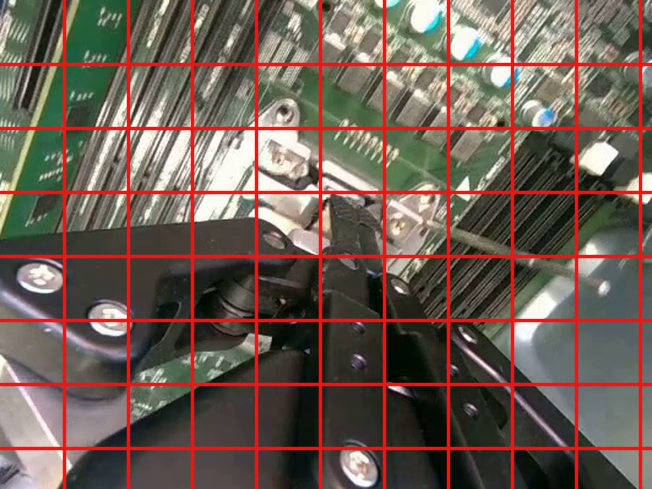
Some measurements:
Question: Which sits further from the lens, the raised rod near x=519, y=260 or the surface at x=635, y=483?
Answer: the raised rod near x=519, y=260

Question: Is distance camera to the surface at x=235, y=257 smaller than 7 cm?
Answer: no

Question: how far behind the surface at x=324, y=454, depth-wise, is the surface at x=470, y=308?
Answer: roughly 13.1 cm

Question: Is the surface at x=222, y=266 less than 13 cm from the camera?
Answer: yes

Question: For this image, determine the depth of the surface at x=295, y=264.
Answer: roughly 11.9 cm

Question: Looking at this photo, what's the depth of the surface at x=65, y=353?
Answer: roughly 6.2 cm

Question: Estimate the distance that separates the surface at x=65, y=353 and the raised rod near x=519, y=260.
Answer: roughly 15.9 cm

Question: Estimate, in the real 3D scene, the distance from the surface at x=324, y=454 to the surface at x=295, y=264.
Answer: roughly 6.3 cm

